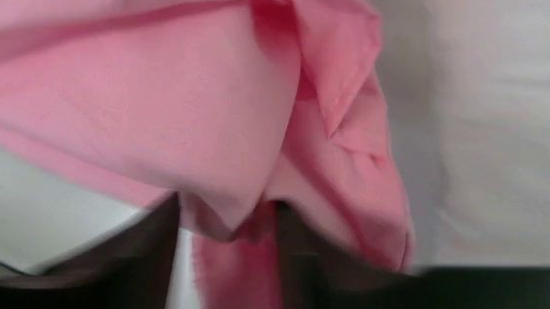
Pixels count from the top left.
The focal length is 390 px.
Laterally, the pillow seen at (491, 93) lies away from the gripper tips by 197 mm right.
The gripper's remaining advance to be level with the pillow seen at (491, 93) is 144 mm.
